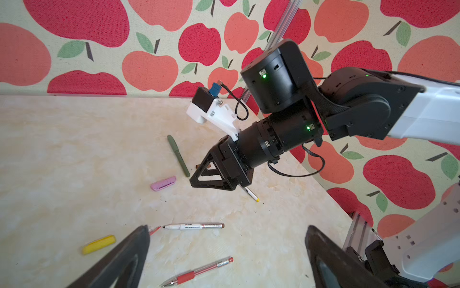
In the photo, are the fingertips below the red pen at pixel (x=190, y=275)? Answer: No.
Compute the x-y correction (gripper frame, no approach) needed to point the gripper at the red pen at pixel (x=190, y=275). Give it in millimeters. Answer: In the end effector's frame, pointing the fingers straight at the red pen at pixel (x=190, y=275) calls for a shift of 61 mm to the left and 237 mm down.
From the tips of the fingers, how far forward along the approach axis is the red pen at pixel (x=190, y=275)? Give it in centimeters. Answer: The axial distance from the jaws to the red pen at pixel (x=190, y=275) is 9 cm.
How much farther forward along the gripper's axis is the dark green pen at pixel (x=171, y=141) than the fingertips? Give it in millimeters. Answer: The approach-axis offset between the TCP and the dark green pen at pixel (x=171, y=141) is 356 mm.
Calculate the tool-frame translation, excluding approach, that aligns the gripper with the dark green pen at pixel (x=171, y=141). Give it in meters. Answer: The sideways and vertical offset from the gripper's axis to the dark green pen at pixel (x=171, y=141) is 0.15 m to the left and 0.12 m down.
